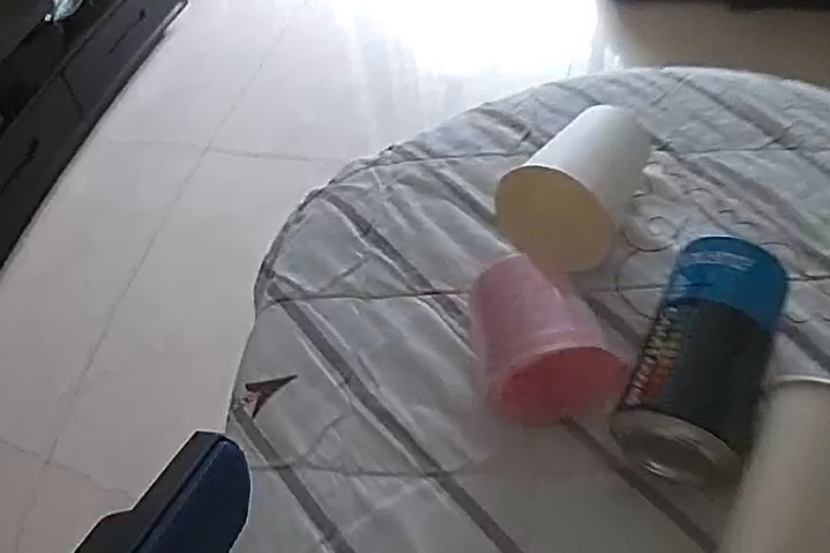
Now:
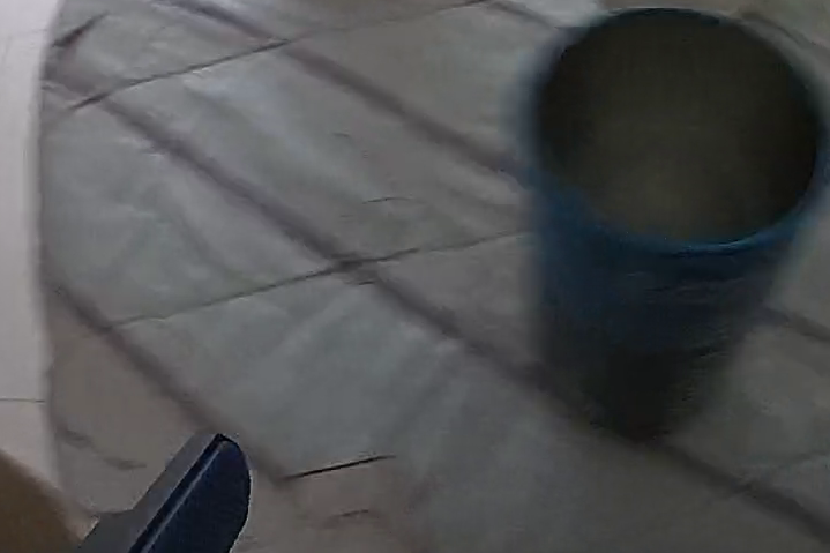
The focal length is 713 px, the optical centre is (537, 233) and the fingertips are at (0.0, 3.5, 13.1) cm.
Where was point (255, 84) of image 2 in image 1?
[413, 509]
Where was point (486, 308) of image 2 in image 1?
out of view
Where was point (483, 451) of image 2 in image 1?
out of view
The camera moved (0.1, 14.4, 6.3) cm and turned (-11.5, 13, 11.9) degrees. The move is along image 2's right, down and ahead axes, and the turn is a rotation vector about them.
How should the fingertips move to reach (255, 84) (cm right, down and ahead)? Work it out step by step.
Same point in image 1: (413, 509)
Lens distortion: too large to triangulate
Estimated depth ≈ 26.1 cm
Right of the camera ≈ -11.1 cm
Down from the camera ≈ -5.9 cm
From the fingertips = (right, down, depth) - fingertips = (-11.1, -5.9, 26.1) - (0.0, 3.5, 13.1) = (-11.1, -9.4, 13.0) cm
Between the fingers? no
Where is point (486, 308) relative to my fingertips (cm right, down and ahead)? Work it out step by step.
Same point in image 1: out of view, so can't triangulate
Estimated depth ≈ 22.6 cm
Right of the camera = (x - centre x) * depth / focal length = (486 - 537) * 22.6 / 713 = -1.6 cm
Down from the camera = (y - centre y) * depth / focal length = (308 - 233) * 22.6 / 713 = 2.4 cm
From the fingertips = (right, down, depth) - fingertips = (-1.6, 2.4, 22.6) - (0.0, 3.5, 13.1) = (-1.6, -1.1, 9.5) cm
Between the fingers? no
